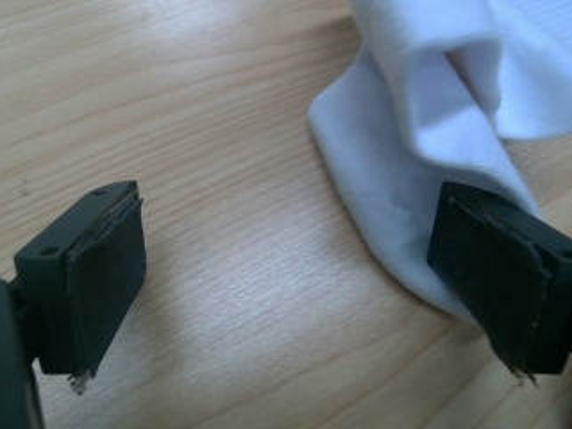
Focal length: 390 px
Give me the depth of the spot at (x=471, y=381). A rough figure will do. Reply in plain English.
Answer:
Approximately 10 centimeters.
Let me know the depth of the spot at (x=61, y=97). A rough figure will do. Reply in plain English.
Answer:
Looks like 13 centimeters.
From this vantage point, how far off is the spot at (x=84, y=306)? A rough figure will do. Reply in plain English.
Answer:
It's about 6 centimeters away.
How far from the camera would you say the spot at (x=145, y=33) is? A rough figure will do. Reply in plain English.
Answer:
About 14 centimeters.
How far does the spot at (x=560, y=353) lie from the point of view of this shot? A rough figure will do. Reply in plain English.
Answer:
It's about 7 centimeters away.
Estimate the distance from the camera to the spot at (x=451, y=231). A rough figure will do. Reply in plain English.
Answer:
It's 9 centimeters away.
Estimate the distance from the camera to the spot at (x=440, y=193). A rough figure will do. Reply in plain English.
Answer:
Somewhere near 9 centimeters.
Estimate the real-world distance between the spot at (x=61, y=97) and the spot at (x=451, y=231). A rough figure will do. Reply in plain English.
Answer:
About 13 centimeters.
